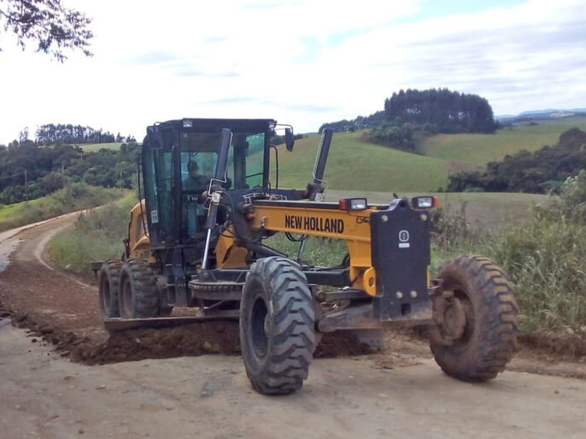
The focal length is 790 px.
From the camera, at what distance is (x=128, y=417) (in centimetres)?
591

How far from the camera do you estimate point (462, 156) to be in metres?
35.5

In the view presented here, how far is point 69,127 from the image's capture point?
63.4 meters

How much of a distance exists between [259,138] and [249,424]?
4.93 metres

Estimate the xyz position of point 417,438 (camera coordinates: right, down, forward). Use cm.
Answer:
(81, 142, 517)

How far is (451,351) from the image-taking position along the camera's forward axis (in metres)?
6.84

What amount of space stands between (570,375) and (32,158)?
49173 mm

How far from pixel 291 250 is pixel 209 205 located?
2.49m

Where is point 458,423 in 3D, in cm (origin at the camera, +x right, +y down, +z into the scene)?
(114, 140, 548)

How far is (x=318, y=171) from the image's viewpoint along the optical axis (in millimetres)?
8850

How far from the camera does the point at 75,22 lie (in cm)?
1683

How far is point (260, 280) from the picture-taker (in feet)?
21.6

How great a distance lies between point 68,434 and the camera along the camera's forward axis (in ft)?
18.4

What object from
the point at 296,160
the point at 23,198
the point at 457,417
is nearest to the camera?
the point at 457,417

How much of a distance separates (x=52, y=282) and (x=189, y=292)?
9.48 metres

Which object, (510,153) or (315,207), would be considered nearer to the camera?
(315,207)

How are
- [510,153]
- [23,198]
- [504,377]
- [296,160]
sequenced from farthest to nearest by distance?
[23,198] → [510,153] → [296,160] → [504,377]

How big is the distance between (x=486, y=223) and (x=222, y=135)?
565 centimetres

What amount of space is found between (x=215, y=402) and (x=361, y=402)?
1149 mm

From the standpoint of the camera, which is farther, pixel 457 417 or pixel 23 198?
pixel 23 198

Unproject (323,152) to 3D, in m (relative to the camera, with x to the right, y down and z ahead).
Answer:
(0.33, -0.74, 8.75)

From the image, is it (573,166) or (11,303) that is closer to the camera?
(11,303)

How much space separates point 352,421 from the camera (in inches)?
220
